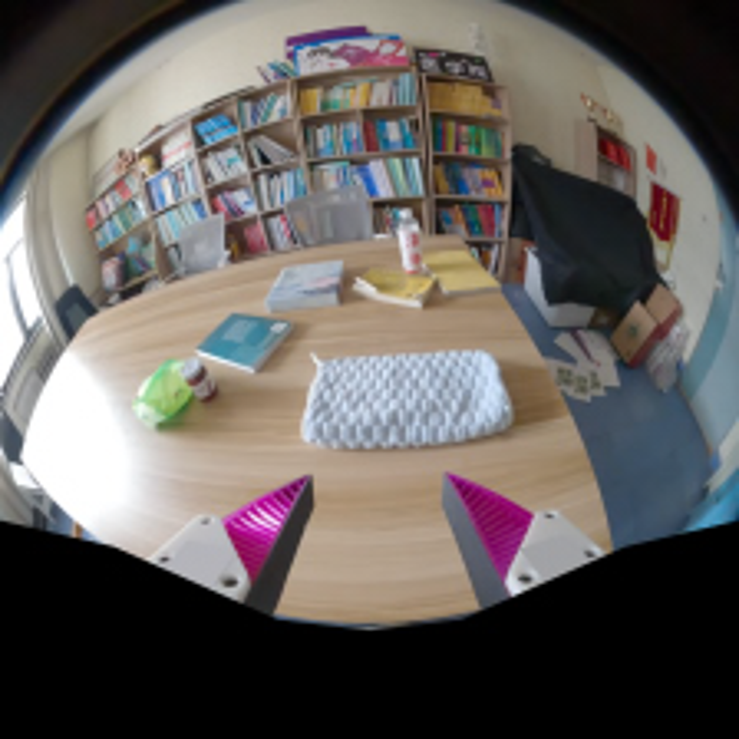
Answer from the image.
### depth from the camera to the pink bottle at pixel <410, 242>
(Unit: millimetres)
It's roughly 756 mm from the lens.

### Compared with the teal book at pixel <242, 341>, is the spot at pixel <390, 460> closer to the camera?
Yes.

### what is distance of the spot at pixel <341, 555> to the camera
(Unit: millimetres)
343 mm.

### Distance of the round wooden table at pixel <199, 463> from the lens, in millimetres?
467 mm from the camera.

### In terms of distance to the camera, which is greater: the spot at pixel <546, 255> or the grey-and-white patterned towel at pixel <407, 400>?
The farther one is the spot at pixel <546, 255>.

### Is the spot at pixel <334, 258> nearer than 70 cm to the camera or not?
No.

